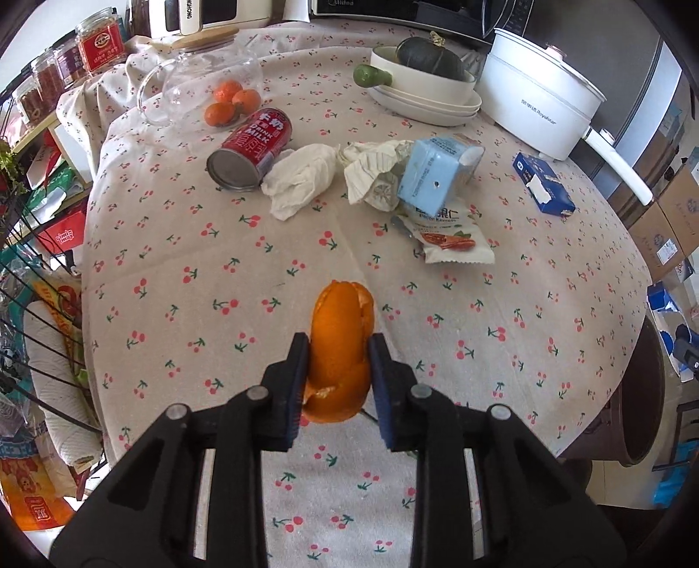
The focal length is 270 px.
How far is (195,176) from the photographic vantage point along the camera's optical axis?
229 millimetres

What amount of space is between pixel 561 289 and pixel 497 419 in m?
0.216

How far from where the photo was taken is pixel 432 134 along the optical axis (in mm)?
292

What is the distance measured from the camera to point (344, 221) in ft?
0.699

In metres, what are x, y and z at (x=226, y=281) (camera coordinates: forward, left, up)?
(0.180, 0.080, -0.004)

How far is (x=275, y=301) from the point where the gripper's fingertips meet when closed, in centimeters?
6.4

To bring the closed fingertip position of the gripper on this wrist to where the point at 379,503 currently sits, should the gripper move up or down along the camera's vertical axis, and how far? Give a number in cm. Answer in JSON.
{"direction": "down", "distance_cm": 10.1}

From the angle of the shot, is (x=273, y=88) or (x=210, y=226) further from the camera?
(x=273, y=88)

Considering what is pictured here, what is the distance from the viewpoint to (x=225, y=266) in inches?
7.30

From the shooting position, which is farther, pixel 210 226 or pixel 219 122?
pixel 219 122

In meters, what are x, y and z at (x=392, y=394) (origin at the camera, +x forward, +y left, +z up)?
(0.077, -0.017, -0.038)

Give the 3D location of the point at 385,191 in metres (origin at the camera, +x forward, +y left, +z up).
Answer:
(0.183, -0.034, 0.060)

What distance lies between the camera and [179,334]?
0.514 feet

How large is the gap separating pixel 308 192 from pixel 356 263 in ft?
0.222

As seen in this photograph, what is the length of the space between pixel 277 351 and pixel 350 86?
399 mm

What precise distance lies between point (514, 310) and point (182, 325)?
0.829ft

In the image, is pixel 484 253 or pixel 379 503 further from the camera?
pixel 484 253

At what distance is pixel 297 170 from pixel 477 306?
0.178 metres

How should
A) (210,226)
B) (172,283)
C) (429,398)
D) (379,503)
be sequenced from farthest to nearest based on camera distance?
(210,226) > (172,283) > (379,503) > (429,398)

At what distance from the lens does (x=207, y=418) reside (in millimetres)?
70

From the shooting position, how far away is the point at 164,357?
147 mm

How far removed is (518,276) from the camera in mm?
204

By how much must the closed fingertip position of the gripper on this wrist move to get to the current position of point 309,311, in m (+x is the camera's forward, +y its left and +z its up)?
(0.044, 0.019, 0.011)

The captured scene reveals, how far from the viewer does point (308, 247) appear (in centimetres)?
19.9

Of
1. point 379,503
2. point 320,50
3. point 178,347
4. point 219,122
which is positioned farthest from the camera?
point 320,50

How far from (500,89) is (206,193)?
0.447 meters

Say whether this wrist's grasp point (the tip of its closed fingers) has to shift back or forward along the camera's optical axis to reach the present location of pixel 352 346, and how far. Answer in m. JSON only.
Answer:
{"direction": "back", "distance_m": 0.019}
